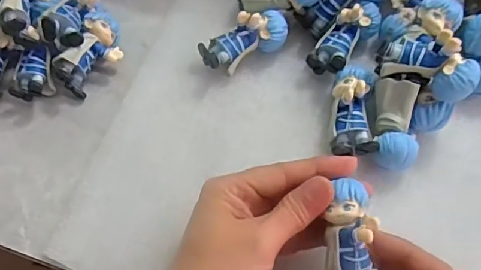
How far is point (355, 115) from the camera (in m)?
0.304
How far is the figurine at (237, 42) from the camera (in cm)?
33.6
